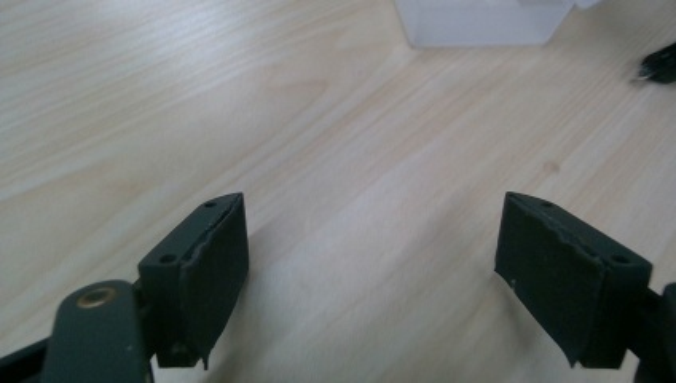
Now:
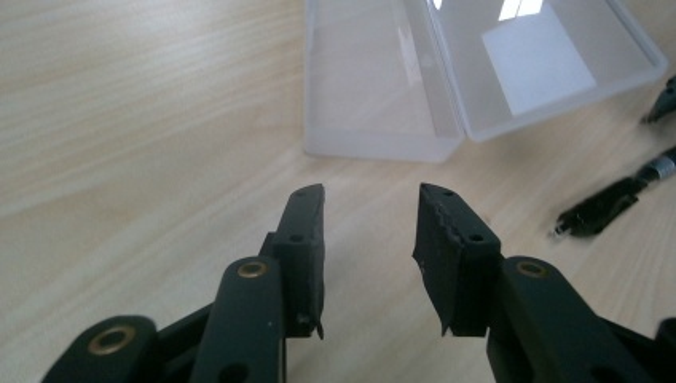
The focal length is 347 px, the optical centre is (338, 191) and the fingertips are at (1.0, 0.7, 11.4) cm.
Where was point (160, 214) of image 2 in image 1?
[172, 185]
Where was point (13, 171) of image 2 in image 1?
[15, 152]
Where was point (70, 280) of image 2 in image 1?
[76, 262]
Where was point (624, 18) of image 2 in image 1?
out of view
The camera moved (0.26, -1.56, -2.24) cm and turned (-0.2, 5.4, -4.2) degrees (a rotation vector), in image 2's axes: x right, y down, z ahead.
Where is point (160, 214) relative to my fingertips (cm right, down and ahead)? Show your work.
Match in image 1: (172, 185)
Lens distortion: small
Without the rotation = (172, 185) rotated by (0.2, -5.4, 4.2) degrees = (131, 169)
Disparity in y = 169 - 214 = -45 px
Pixels from centre = 169 - 191 = -22 px
Depth = (focal length × move down - pixels from centre × move ahead) / disparity = (347 × (-1.56) - (-22) × (-2.24)) / (-45) = (-541.32 - 49.28) / (-45) = -590.6 / (-45) = 13.1 cm
Right of the camera = (x - centre x) × depth / focal length = (160 - 338) × 13.1 / 347 = -6.7 cm
Down from the camera = (y - centre y) × depth / focal length = (214 - 191) × 13.1 / 347 = 0.9 cm
Offset = (right, down, depth) - fingertips = (-6.7, 0.9, 13.1) - (1.0, 0.7, 11.4) = (-7.7, 0.2, 1.7) cm
Would closing now pinch that exact spot? no
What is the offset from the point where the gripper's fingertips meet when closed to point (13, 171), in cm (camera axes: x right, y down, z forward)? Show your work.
Match in image 1: (15, 152)
Lens distortion: small
Without the rotation = (15, 152) rotated by (0.2, -5.4, 4.2) degrees = (-48, 120)
Disparity in x = -48 - 13 = -61 px
Pixels from centre = -48 - 338 = -386 px
Depth = (focal length × move right - pixels from centre × move ahead) / disparity = (347 × 0.26 - (-386) × (-2.24)) / (-61) = (90.22 - 864.64) / (-61) = -774.42 / (-61) = 12.7 cm
Right of the camera = (x - centre x) × depth / focal length = (13 - 338) × 12.7 / 347 = -11.9 cm
Down from the camera = (y - centre y) × depth / focal length = (171 - 191) × 12.7 / 347 = -0.7 cm
Offset = (right, down, depth) - fingertips = (-11.9, -0.7, 12.7) - (1.0, 0.7, 11.4) = (-12.9, -1.4, 1.3) cm
Would closing now pinch that exact spot? no
